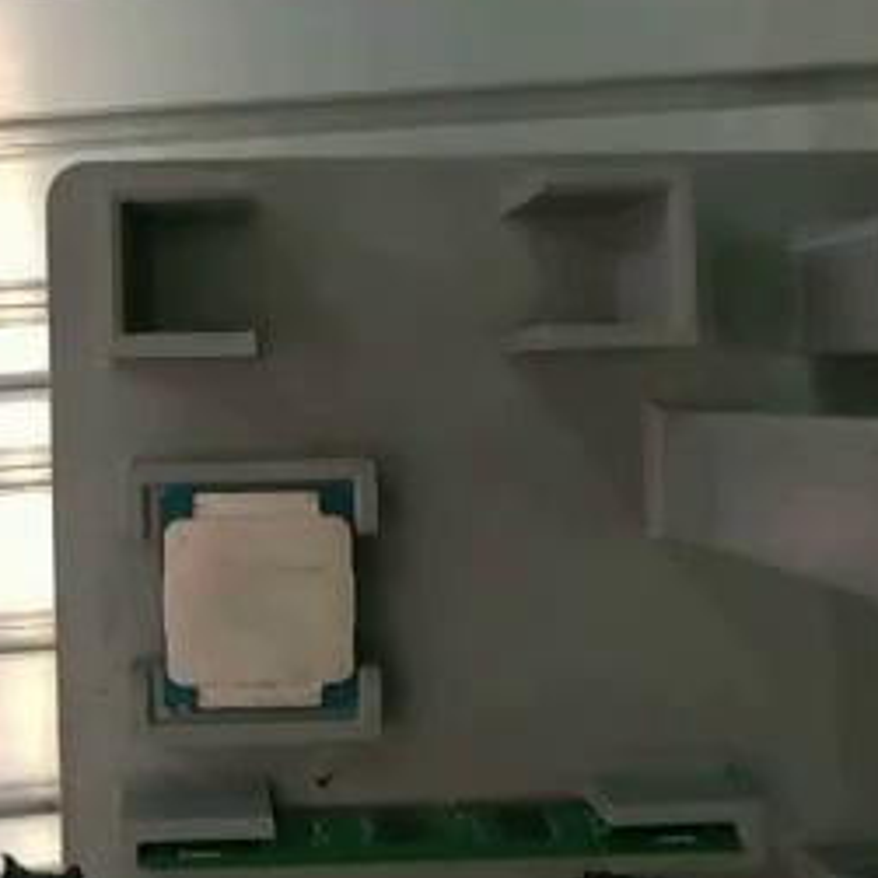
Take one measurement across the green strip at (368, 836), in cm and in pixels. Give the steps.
True size ≈ 13.2 cm
Endpoints: (144, 843), (728, 825)
Size in the image = √((728 - 144)² + (843 - 825)²) = 584 px
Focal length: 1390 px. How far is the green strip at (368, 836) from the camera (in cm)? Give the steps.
Depth = focal length × true size / size in the image = 1390 × 13.2 / 584 = 31.4 cm
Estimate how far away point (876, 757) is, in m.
0.334
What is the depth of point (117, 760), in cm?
32.8
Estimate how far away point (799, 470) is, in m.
0.242
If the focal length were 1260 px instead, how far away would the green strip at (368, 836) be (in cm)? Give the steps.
Depth = focal length × true size / size in the image = 1260 × 13.2 / 584 = 28.5 cm
